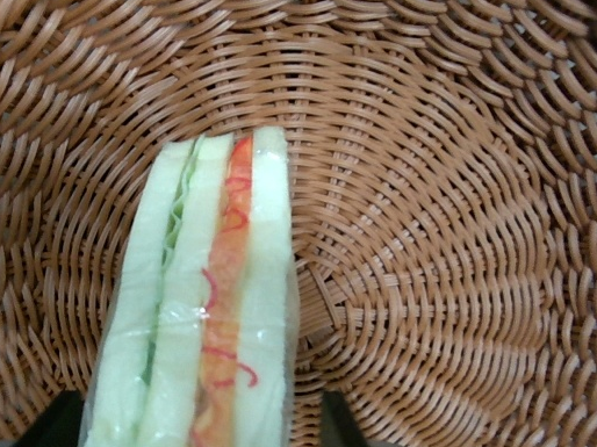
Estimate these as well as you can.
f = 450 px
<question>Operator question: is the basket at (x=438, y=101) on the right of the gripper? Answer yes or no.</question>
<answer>yes</answer>
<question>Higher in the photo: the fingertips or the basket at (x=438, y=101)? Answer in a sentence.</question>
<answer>The basket at (x=438, y=101) is higher in the photo.</answer>
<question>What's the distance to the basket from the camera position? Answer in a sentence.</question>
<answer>From where the picture was taken, the basket is about 17.3 centimeters away.</answer>
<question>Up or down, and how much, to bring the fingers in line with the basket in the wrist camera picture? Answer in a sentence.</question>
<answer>The TCP, moving up or down in the tool frame to center on the basket, needs to go 11.0 centimeters up.</answer>
